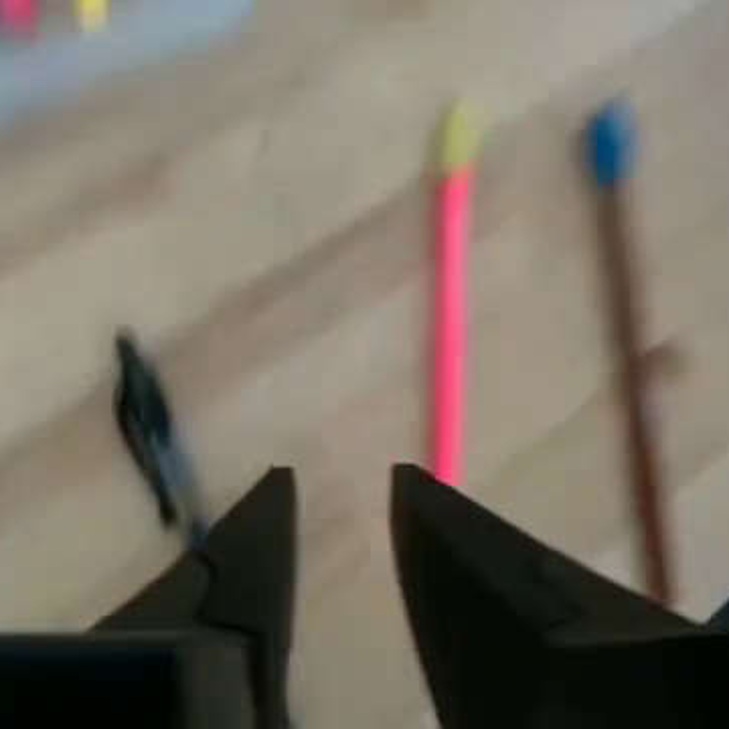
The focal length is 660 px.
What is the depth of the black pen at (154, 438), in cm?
18.1
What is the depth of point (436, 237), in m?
0.211
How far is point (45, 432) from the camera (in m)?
0.175
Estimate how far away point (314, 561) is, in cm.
19.3
